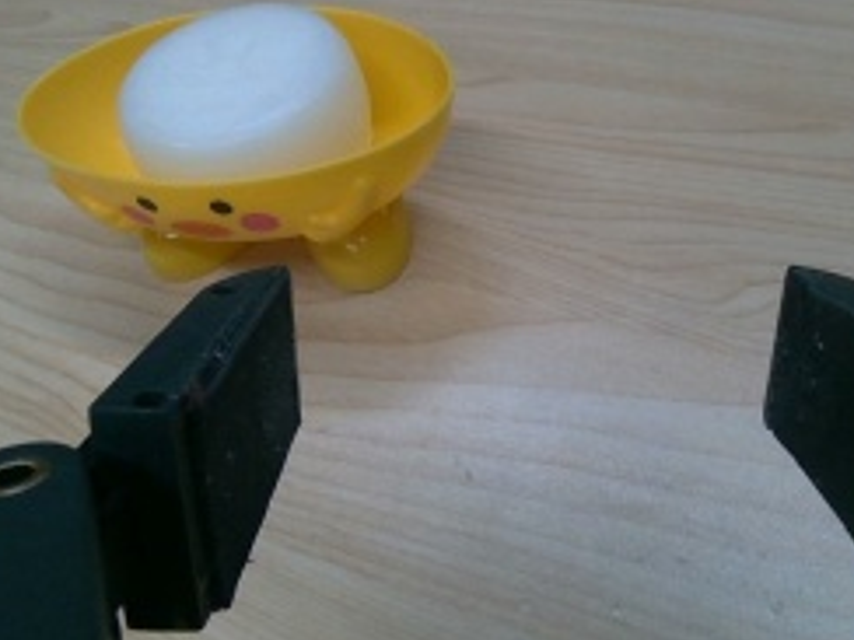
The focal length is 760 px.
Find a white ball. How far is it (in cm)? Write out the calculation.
Location: (243, 103)
Edge pixels: (124, 116), (357, 69)
Size in pixels = √((357 − 124)² + (116 − 69)²) = 238 px
Physical size ≈ 6.1 cm
Distance = focal length × physical size ÷ size in pixels = 760 × 6.1 ÷ 238 = 19.5 cm
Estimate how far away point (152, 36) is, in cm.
23.4
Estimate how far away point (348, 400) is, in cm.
20.6
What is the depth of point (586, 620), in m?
0.164
